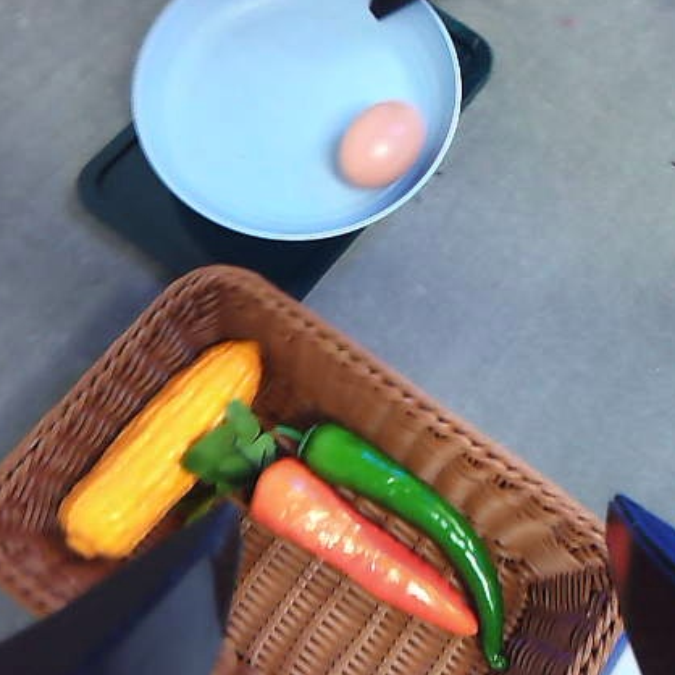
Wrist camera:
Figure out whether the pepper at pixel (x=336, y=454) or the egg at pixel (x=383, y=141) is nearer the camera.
The pepper
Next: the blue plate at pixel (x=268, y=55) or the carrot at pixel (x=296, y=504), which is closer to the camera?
The carrot
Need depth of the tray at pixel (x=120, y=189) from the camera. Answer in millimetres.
484 millimeters
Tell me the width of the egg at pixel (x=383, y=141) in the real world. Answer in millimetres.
67 millimeters
